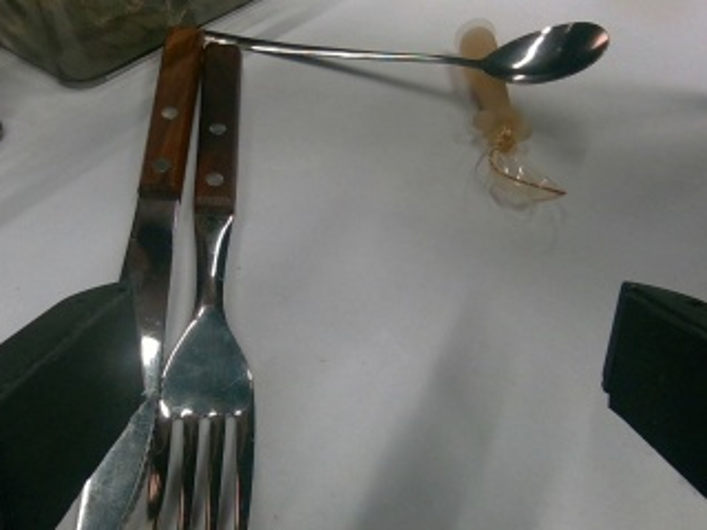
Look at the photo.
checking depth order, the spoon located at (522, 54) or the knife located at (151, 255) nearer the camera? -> knife
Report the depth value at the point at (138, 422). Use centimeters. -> 11.4
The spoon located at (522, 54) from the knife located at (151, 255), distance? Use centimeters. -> 17.7
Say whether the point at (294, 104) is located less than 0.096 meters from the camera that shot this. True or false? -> False
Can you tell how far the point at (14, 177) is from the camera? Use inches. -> 6.0
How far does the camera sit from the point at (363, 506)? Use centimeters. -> 11.5
